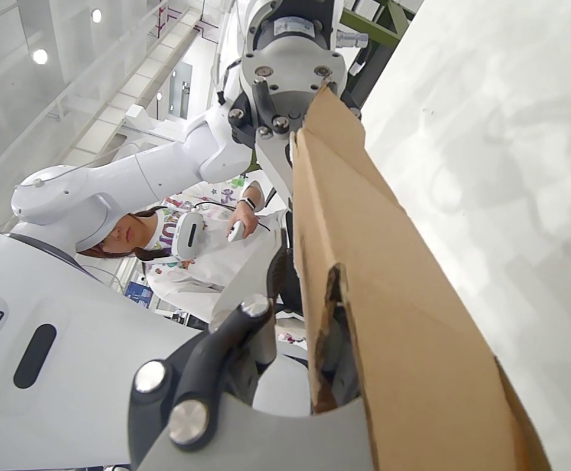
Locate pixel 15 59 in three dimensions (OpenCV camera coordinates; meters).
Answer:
(-3.757, -2.426, 3.726)

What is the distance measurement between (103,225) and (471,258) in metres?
0.56

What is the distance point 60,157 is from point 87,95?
1.21 meters

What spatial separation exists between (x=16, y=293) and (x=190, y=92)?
6.32 m

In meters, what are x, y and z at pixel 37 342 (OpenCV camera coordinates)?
(-0.281, 0.120, 0.323)

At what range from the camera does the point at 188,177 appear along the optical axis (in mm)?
513

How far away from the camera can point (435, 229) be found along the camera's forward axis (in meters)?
0.30

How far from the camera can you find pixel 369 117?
51.8cm

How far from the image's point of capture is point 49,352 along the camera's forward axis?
1.080 feet

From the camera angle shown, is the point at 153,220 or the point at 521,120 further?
the point at 153,220

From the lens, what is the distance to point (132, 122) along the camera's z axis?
5.12m

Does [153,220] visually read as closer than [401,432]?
No

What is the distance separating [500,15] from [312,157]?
329 millimetres

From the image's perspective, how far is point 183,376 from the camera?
6.9 cm

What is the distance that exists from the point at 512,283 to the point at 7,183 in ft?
18.80

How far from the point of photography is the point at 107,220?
0.51 metres

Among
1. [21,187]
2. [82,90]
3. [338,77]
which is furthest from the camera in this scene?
[82,90]

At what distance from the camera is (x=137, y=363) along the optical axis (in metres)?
0.39

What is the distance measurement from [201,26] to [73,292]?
6900 millimetres

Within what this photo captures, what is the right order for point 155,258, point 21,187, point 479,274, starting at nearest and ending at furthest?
point 479,274 → point 21,187 → point 155,258

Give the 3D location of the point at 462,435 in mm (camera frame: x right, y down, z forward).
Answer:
(40, 46, 59)

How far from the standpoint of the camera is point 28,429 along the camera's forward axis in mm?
298

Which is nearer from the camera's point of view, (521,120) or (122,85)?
(521,120)
